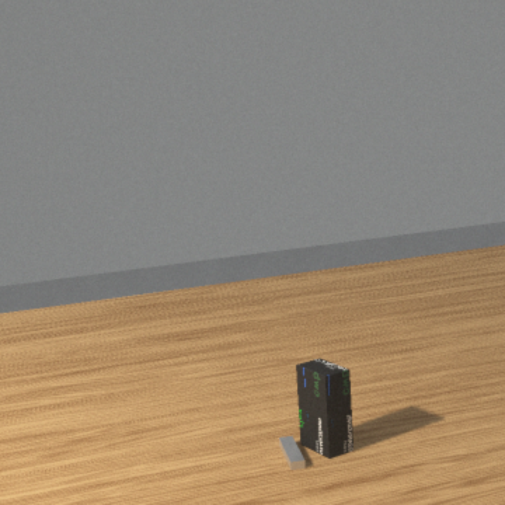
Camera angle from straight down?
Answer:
approximately 77°
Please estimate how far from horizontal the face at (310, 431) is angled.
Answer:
approximately 90°
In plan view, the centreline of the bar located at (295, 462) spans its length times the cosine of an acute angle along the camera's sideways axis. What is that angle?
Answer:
approximately 81°
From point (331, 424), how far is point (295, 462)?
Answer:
approximately 5 cm
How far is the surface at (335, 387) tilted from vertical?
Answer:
approximately 0°
